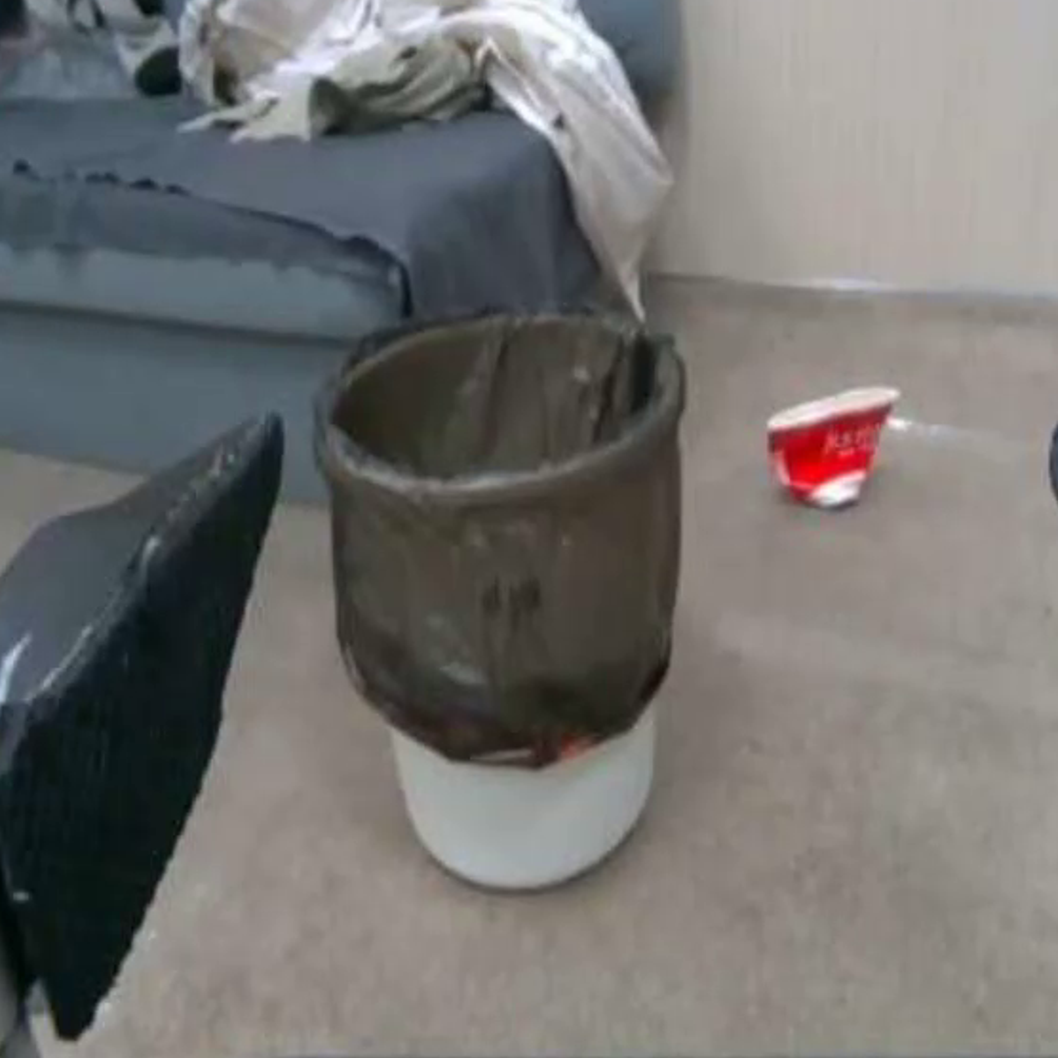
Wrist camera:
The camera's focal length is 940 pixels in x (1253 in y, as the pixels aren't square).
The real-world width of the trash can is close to 22.0 cm.
